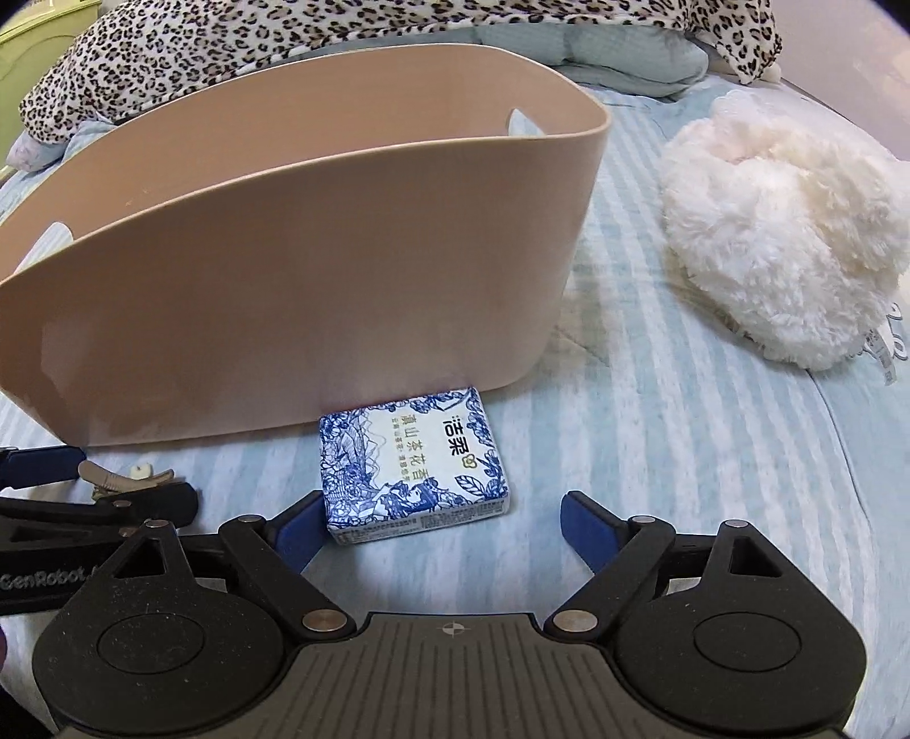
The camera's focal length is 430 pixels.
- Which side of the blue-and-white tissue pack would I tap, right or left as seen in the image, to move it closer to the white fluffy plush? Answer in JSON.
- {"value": "left"}
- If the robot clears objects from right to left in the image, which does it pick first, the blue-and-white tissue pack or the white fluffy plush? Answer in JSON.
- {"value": "the white fluffy plush"}
